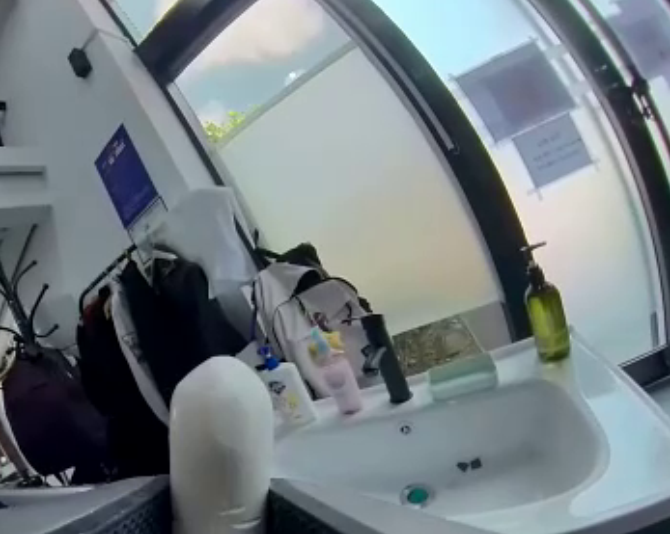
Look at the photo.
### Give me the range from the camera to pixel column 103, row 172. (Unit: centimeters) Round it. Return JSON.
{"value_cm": 124}

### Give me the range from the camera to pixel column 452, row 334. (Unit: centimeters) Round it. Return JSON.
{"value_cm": 132}

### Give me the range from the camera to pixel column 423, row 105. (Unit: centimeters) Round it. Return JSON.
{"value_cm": 117}

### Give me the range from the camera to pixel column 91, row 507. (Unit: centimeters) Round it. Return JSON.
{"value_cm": 4}

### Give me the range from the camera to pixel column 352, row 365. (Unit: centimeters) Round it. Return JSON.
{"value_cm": 79}

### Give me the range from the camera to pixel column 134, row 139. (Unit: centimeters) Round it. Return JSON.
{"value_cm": 118}

